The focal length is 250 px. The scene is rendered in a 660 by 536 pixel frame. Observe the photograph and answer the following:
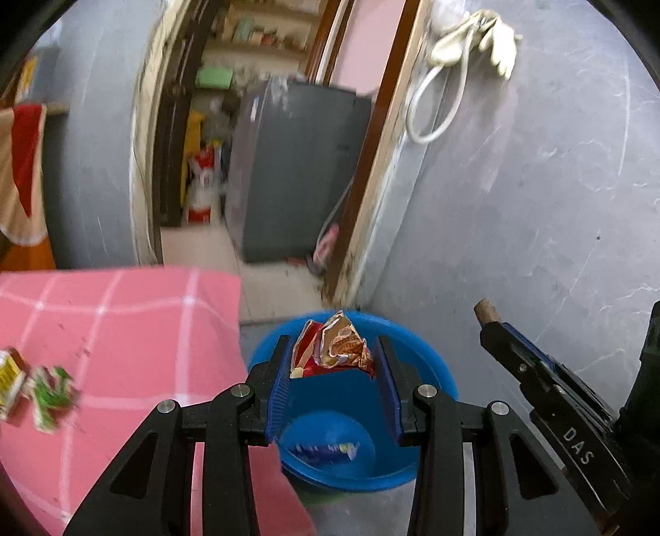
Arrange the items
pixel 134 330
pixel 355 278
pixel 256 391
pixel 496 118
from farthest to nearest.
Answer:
pixel 355 278 > pixel 496 118 > pixel 134 330 > pixel 256 391

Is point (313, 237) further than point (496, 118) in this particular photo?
Yes

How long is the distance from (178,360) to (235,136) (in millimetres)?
1302

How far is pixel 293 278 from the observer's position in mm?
1166

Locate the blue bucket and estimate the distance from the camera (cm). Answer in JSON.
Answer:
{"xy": [429, 371], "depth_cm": 33.1}

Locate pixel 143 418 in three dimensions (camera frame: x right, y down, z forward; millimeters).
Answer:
(-126, 94, 115)

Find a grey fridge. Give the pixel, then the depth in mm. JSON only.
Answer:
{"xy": [297, 173], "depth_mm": 996}

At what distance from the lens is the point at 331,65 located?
4.135 ft

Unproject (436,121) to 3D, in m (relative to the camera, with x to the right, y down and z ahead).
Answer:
(0.341, -0.511, 0.661)

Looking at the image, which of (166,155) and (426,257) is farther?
(166,155)

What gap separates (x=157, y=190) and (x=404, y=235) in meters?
0.815

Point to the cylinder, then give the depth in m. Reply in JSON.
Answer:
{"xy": [486, 310], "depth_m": 0.140}

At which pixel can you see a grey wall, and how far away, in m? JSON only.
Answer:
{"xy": [536, 206], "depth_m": 0.432}

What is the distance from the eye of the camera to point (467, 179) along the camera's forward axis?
608 millimetres

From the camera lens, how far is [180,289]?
22.3 cm

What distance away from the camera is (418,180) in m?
0.775

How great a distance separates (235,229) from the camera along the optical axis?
1.169 meters

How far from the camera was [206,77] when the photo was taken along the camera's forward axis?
1.036 metres

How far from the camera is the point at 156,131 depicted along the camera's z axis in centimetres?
44.6

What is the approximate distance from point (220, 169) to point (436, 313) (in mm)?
1371

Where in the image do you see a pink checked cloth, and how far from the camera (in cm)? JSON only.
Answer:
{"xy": [124, 330], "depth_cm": 17.0}

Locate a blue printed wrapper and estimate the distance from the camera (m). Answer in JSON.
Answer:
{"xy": [326, 450], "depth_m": 0.417}

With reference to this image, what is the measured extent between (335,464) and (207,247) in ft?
3.808
